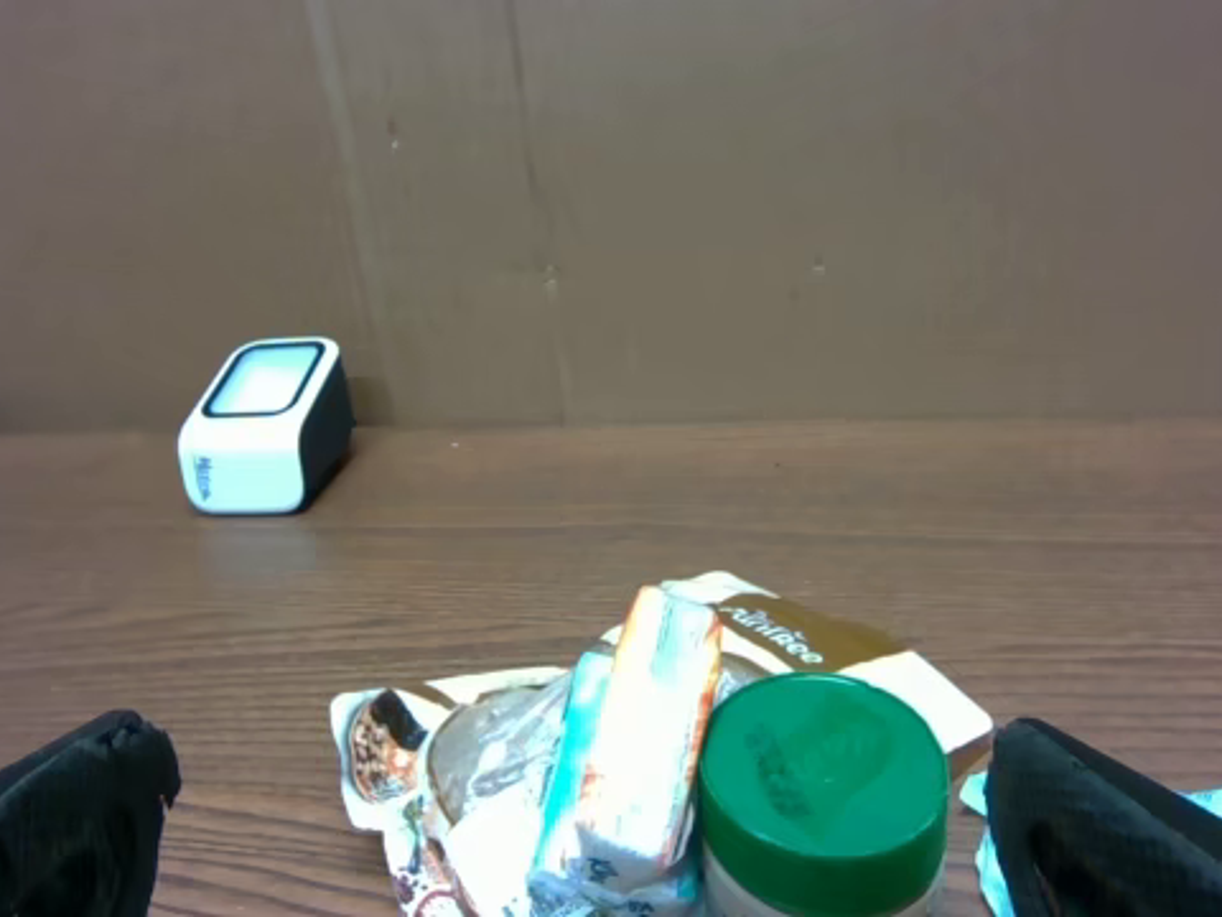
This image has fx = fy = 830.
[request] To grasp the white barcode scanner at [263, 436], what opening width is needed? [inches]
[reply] 4.5in
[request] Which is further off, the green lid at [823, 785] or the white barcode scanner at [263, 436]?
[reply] The white barcode scanner
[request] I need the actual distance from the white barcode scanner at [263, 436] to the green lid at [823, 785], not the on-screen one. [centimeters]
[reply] 44.5cm
